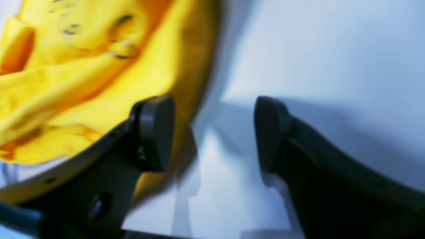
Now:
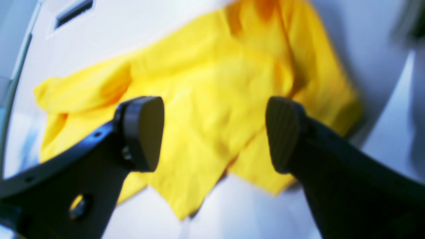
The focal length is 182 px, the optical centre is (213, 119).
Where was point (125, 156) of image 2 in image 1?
on the gripper
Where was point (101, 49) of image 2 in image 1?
out of view
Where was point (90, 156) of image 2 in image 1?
on the gripper
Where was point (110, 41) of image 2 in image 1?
out of view
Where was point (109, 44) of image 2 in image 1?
out of view
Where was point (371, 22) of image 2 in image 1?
out of view
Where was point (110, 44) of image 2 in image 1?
out of view
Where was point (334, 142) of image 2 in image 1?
on the gripper
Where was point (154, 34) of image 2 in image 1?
out of view
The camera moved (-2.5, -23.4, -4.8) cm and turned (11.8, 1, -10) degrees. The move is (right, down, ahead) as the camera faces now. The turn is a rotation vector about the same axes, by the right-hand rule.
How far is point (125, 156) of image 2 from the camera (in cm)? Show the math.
In image 1: it moves with the camera, so can't triangulate
Depth ≈ 8.1 cm
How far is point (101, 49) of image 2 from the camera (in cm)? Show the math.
In image 1: out of view, so can't triangulate
Depth ≈ 41.2 cm
